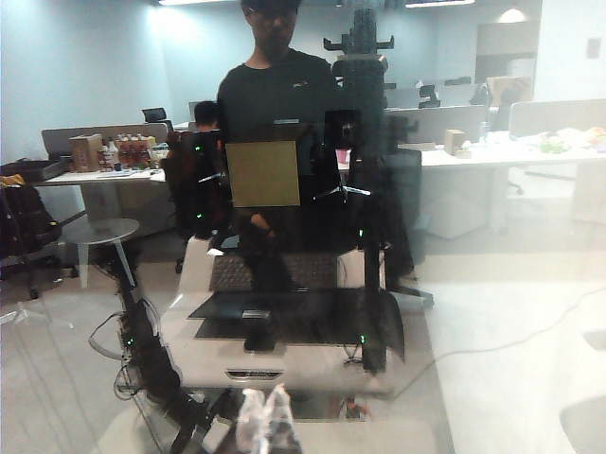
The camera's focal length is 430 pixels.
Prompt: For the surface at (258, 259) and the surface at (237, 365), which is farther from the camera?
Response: the surface at (258, 259)

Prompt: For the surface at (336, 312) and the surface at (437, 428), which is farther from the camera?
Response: the surface at (336, 312)

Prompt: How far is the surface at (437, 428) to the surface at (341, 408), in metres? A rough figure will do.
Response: 0.22 metres

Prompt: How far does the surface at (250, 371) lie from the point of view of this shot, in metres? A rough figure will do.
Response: 1.11 metres

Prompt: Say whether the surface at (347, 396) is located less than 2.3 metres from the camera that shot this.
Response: yes

